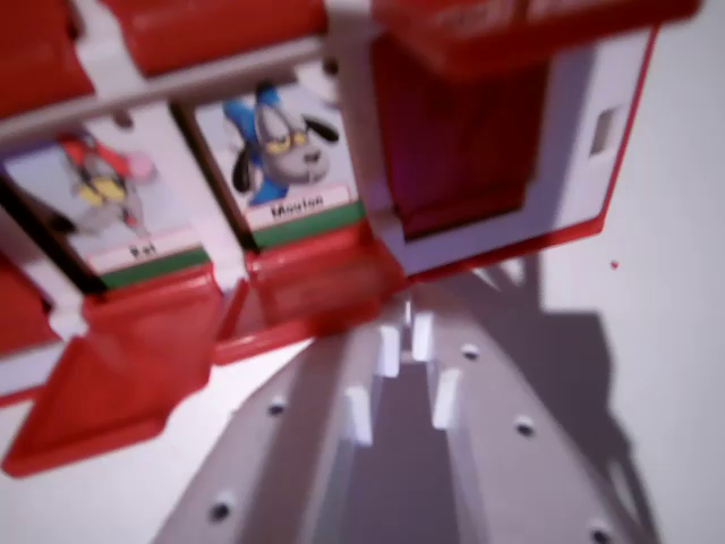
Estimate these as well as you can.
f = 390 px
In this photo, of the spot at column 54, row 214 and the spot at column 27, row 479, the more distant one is the spot at column 27, row 479.
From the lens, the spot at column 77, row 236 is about 7cm away.
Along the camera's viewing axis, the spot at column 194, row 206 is 7cm out.
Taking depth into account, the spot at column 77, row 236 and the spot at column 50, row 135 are 2cm apart.
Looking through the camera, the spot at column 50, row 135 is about 6cm away.
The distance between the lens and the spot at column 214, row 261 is 8cm.
